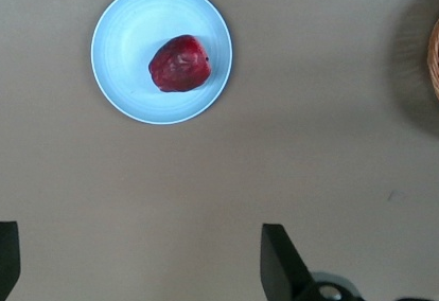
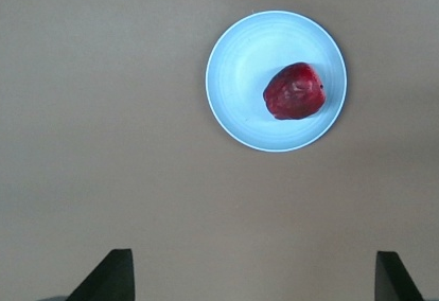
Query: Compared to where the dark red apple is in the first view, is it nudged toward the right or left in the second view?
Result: Right
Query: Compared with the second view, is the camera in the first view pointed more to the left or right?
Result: Right
